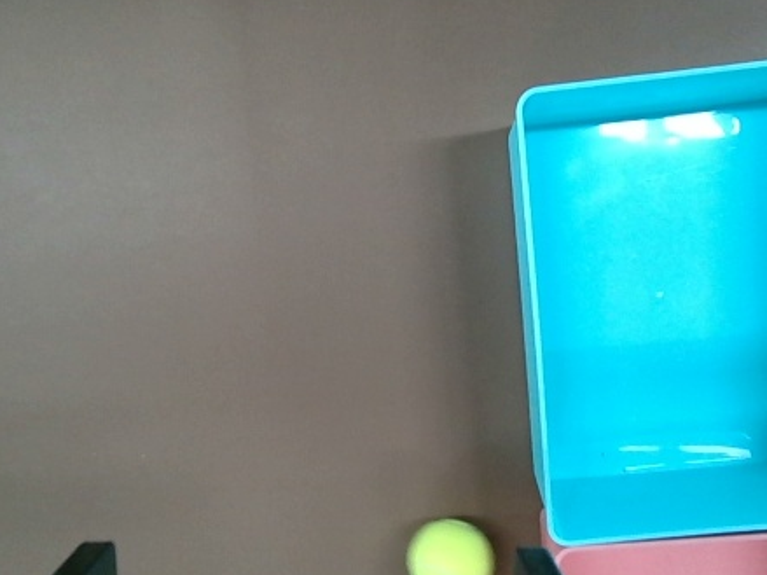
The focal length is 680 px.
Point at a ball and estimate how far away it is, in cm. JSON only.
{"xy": [453, 560], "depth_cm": 54.6}
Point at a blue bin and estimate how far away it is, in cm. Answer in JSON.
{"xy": [677, 277], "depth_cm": 54.2}
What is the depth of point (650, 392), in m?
0.557
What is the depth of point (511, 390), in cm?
56.1
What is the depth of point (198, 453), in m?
0.582
